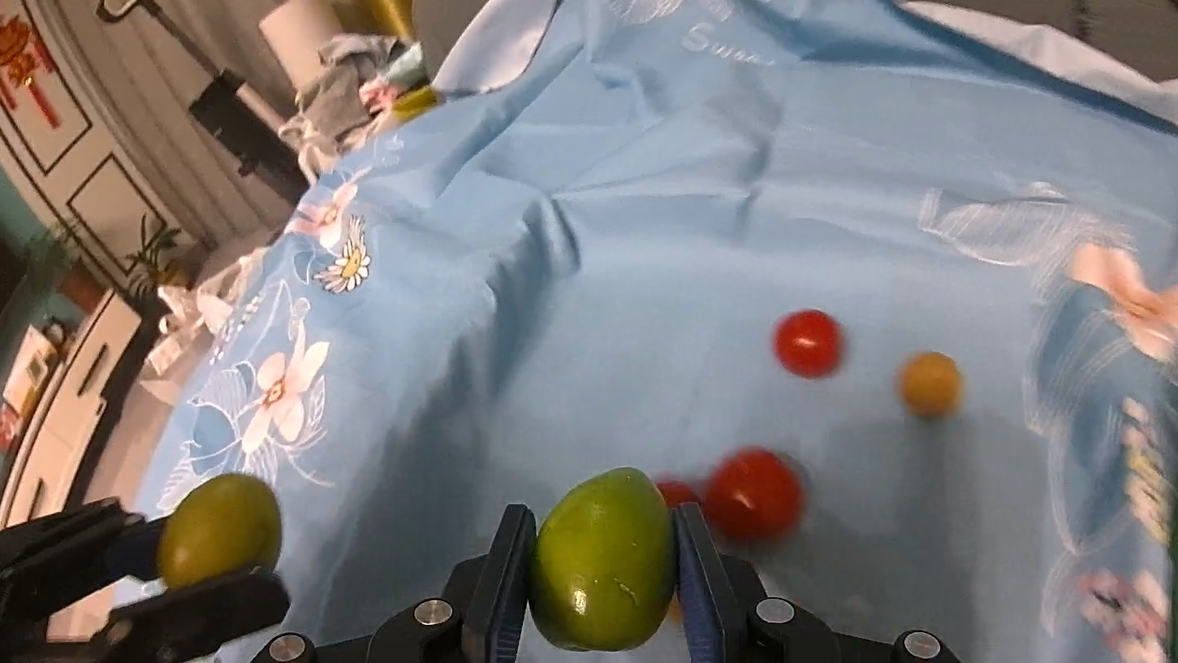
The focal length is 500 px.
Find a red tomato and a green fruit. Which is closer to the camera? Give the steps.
Red tomato: pixel (810, 343), depth ≈ 17.6 cm
Green fruit: pixel (603, 567), depth ≈ 9.6 cm
Comparison: 9.6 < 17.6
Closer: green fruit
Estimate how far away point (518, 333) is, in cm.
23.1
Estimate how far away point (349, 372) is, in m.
0.261
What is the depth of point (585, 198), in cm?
25.0
